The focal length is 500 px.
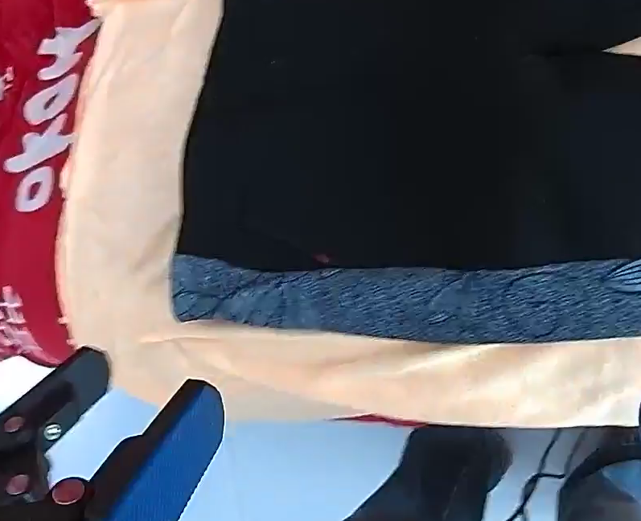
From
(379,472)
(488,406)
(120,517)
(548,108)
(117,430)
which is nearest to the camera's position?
(120,517)

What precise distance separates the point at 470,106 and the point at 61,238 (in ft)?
1.519

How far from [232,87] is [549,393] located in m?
0.339

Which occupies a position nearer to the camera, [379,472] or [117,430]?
[379,472]

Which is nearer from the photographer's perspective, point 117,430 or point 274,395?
point 274,395

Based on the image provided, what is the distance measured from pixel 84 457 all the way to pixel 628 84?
4.848ft

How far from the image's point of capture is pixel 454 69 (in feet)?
0.946

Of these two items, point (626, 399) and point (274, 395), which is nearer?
point (626, 399)

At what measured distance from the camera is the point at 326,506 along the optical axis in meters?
0.871

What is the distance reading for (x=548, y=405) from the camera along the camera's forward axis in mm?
303

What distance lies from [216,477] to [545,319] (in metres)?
0.938

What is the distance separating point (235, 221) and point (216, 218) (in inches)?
0.71

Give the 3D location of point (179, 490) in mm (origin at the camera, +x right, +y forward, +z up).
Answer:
(-34, 101, -51)

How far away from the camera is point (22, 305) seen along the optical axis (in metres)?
0.625

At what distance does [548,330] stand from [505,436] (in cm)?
52.1

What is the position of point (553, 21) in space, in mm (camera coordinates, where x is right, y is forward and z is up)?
(144, 265, 156)

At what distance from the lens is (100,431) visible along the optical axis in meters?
1.170

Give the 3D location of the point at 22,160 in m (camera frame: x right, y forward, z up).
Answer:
(-0.444, 0.615, 0.134)

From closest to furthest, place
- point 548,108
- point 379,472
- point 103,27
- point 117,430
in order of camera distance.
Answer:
1. point 548,108
2. point 103,27
3. point 379,472
4. point 117,430

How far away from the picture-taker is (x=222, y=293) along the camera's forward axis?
0.363m

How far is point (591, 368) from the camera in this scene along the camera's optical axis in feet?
0.894

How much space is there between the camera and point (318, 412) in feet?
1.302

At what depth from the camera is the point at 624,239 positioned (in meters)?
0.224
